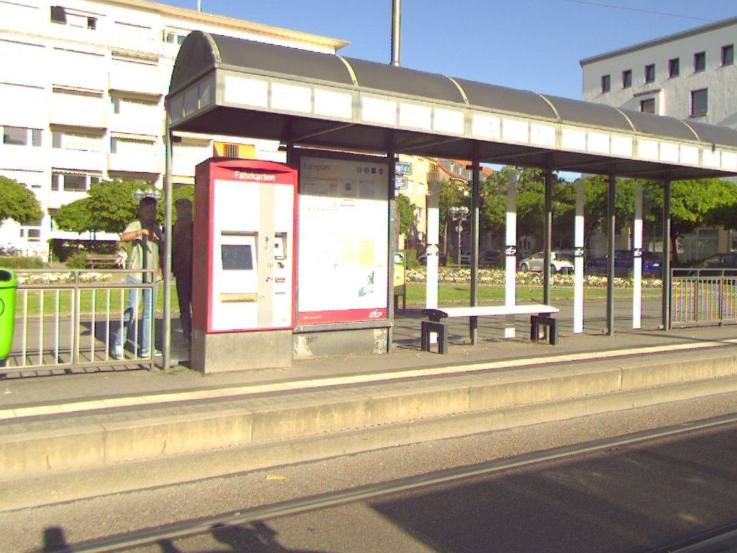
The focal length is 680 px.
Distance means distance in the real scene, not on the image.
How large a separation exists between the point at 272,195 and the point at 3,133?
1975 inches

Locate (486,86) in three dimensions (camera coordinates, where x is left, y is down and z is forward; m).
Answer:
(-1.23, -1.90, 7.04)

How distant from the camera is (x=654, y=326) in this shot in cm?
1064

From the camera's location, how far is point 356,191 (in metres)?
7.54

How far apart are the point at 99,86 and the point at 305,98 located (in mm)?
46763

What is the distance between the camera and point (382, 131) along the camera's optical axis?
25.3ft

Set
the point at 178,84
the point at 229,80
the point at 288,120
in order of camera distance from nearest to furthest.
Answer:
the point at 229,80, the point at 178,84, the point at 288,120

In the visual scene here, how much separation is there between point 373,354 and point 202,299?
2.10 metres

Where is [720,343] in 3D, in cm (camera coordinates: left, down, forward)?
(-424, 77, 841)

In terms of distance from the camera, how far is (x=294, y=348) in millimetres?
7306

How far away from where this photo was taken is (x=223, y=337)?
6286 mm

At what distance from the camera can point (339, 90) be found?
5.89 m

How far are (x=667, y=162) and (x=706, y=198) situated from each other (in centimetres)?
3609

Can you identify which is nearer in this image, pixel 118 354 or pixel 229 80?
pixel 229 80

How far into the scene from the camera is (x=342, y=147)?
7.38 m

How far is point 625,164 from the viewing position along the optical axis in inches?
401

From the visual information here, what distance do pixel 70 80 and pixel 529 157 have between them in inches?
1767

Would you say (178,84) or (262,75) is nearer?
(262,75)

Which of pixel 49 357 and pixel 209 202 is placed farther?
pixel 49 357

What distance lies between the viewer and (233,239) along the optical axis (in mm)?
6364

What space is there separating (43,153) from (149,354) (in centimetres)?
4356

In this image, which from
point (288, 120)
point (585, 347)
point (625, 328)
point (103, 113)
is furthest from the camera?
point (103, 113)

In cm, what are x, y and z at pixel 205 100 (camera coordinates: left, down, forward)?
(132, -136, 535)
